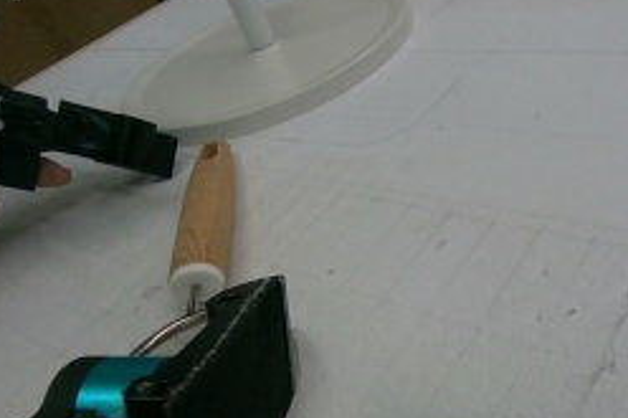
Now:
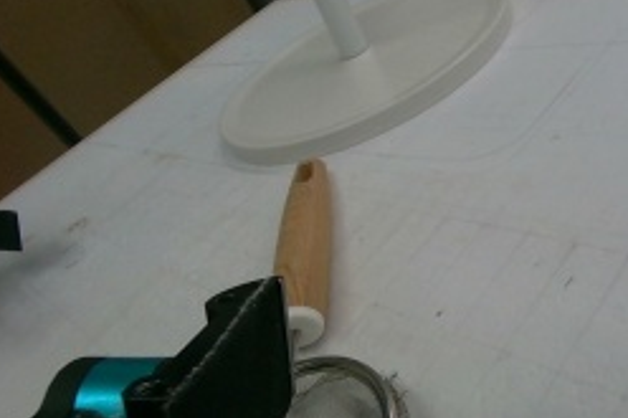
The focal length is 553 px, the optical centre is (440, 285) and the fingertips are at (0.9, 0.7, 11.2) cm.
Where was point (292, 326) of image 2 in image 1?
[196, 282]
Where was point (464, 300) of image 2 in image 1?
[352, 260]
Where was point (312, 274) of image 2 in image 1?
[214, 238]
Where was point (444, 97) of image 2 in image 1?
[345, 91]
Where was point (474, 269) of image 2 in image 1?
[363, 235]
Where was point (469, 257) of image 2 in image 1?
[359, 225]
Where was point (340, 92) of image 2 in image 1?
[246, 81]
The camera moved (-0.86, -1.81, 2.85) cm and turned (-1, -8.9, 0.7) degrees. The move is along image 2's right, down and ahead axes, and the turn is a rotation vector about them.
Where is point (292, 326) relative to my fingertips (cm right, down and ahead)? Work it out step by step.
In image 1: (196, 282)
Lens distortion: small
Corrected for the turn = (196, 282) rotated by (1, 8.9, -0.7) degrees = (293, 275)
Parallax in y = 275 - 326 = -51 px
Pixels from centre = 275 - 285 = -10 px
Depth = (focal length · move down - pixels from centre · move ahead) / parallax = (553 · (-1.81) - (-10) · 2.85) / (-51) = (-1000.93 - (-28.5)) / (-51) = -972.43 / (-51) = 19.1 cm
Right of the camera = (x - centre x) · depth / focal length = (292 - 440) · 19.1 / 553 = -5.1 cm
Down from the camera = (y - centre y) · depth / focal length = (326 - 285) · 19.1 / 553 = 1.4 cm
Offset = (right, down, depth) - fingertips = (-5.1, 1.4, 19.1) - (0.9, 0.7, 11.2) = (-6.0, 0.7, 7.9) cm
Between the fingers? no
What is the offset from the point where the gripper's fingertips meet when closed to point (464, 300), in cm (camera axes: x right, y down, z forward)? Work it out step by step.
In image 1: (352, 260)
Lens distortion: small
Corrected for the turn = (352, 260) rotated by (1, 8.9, -0.7) degrees = (438, 251)
Parallax in y = 251 - 300 = -49 px
Pixels from centre = 251 - 285 = -34 px
Depth = (focal length · move down - pixels from centre · move ahead) / parallax = (553 · (-1.81) - (-34) · 2.85) / (-49) = (-1000.93 - (-96.9)) / (-49) = -904.03 / (-49) = 18.4 cm
Right of the camera = (x - centre x) · depth / focal length = (464 - 440) · 18.4 / 553 = 0.8 cm
Down from the camera = (y - centre y) · depth / focal length = (300 - 285) · 18.4 / 553 = 0.5 cm
Offset = (right, down, depth) - fingertips = (0.8, 0.5, 18.4) - (0.9, 0.7, 11.2) = (-0.1, -0.2, 7.2) cm
Between the fingers? no
